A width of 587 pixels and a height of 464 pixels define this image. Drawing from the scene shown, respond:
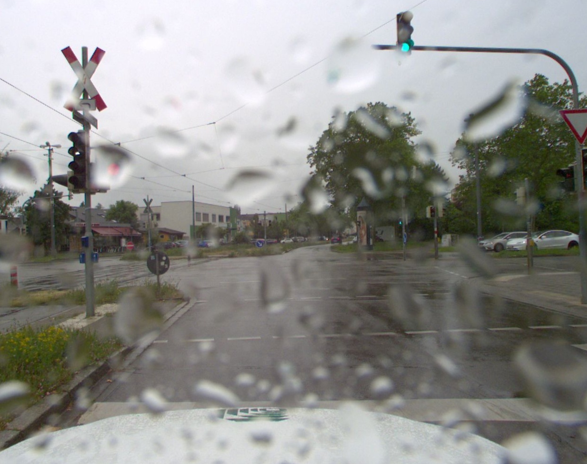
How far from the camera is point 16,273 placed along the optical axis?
1310 cm

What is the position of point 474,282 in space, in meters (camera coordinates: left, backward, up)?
(-5.32, -14.50, -1.50)

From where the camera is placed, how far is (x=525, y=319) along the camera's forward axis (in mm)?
8435

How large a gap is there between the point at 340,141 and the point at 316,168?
5.26 meters

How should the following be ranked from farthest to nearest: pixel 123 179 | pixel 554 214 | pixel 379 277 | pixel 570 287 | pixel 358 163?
pixel 554 214
pixel 358 163
pixel 379 277
pixel 570 287
pixel 123 179

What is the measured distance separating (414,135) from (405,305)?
151 ft

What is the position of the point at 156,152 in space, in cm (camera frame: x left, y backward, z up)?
(283, -912, 160)

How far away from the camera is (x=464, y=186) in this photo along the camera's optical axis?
46.2m

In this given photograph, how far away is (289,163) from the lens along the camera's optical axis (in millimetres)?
35878

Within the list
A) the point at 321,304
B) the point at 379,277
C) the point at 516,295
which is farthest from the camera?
the point at 379,277

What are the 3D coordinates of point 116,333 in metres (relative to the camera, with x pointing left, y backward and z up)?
(2.49, -6.16, -1.40)

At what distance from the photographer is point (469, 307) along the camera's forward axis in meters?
9.84

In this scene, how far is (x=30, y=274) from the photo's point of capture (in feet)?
43.2

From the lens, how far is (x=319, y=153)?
175ft

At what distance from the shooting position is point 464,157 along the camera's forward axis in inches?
1675

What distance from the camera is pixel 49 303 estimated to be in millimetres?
10288

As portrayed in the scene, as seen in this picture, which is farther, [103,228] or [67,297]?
[103,228]

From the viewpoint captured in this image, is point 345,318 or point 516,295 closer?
point 345,318

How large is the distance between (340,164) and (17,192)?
1375 inches

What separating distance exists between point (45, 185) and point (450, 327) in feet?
164

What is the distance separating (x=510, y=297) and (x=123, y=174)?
29.4ft

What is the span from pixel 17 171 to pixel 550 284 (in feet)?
165
